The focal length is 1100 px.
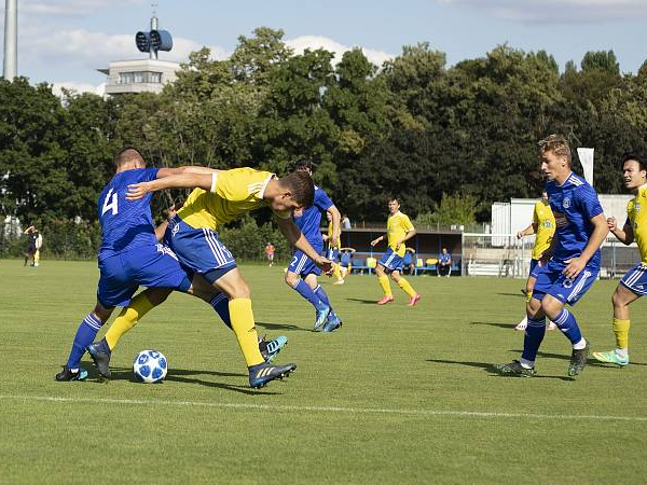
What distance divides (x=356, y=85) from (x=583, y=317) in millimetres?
56554

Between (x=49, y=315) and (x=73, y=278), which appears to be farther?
(x=73, y=278)

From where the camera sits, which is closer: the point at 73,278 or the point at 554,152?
the point at 554,152

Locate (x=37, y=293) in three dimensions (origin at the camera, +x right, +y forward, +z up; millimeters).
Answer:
(-6601, 25639, -1181)

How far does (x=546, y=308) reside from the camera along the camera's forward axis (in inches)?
421

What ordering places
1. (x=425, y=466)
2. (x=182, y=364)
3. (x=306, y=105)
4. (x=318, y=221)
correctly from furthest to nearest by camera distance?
(x=306, y=105) → (x=318, y=221) → (x=182, y=364) → (x=425, y=466)

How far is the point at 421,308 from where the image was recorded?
22851 mm

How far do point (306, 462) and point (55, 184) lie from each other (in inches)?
2560

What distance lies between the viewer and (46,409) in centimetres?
836

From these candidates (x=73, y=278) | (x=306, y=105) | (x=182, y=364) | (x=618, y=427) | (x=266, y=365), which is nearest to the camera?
(x=618, y=427)

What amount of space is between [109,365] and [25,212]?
6192 centimetres

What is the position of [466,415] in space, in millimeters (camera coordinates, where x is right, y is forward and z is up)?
(1071, 8259, -1297)

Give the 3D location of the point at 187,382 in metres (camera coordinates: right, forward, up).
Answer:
(-1.24, 10.11, -1.27)

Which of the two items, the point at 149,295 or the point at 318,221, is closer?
the point at 149,295

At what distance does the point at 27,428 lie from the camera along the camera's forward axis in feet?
24.7

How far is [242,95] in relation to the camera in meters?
79.4

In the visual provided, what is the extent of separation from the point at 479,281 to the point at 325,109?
118 feet

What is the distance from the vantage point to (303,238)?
1005 centimetres

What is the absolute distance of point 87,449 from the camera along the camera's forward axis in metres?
6.84

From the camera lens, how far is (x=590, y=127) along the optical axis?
7517cm

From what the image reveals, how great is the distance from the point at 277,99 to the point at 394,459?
68367mm

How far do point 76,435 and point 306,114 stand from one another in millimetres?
68916

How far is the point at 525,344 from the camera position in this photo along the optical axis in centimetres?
1117
